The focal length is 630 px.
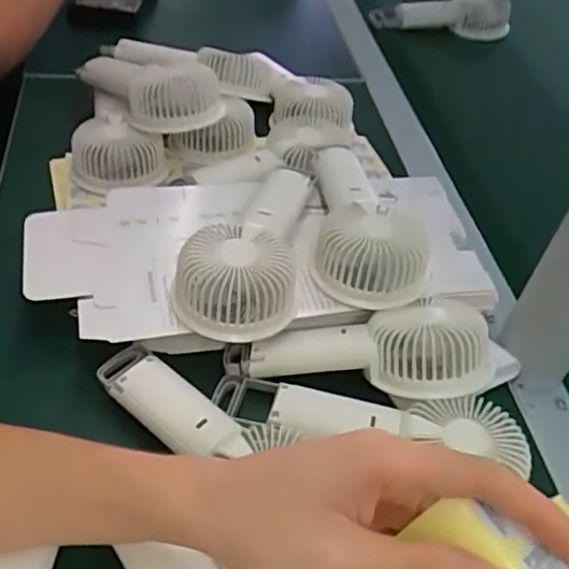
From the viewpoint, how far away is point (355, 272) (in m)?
0.440

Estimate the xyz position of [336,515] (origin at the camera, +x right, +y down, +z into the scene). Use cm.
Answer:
(2.0, 9.1, 24.4)

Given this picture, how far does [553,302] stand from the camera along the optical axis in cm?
43.1

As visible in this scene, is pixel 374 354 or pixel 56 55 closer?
pixel 374 354

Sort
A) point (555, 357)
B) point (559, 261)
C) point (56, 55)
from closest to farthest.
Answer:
point (559, 261) → point (555, 357) → point (56, 55)

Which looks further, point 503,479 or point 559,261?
point 559,261

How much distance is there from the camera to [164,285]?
45.4cm

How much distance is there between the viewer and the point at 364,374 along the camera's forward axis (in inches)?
17.08

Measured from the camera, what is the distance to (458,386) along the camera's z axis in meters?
0.402

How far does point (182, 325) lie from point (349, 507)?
209 mm

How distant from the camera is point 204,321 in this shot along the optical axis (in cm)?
41.2

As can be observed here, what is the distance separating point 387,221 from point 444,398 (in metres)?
0.137

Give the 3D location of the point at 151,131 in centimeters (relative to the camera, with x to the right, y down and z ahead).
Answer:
(-12.0, -13.7, 56.2)

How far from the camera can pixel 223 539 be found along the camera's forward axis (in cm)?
25.5

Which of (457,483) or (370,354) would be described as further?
(370,354)

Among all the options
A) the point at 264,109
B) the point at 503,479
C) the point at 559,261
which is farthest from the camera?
the point at 264,109

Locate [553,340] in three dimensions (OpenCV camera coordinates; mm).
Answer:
(190, 40, 445)

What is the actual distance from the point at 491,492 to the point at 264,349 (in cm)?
21.2

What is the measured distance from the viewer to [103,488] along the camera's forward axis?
279 mm

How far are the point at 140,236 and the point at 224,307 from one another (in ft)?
0.397

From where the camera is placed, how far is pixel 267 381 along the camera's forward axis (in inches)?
16.97

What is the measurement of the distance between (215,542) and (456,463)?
0.103 meters
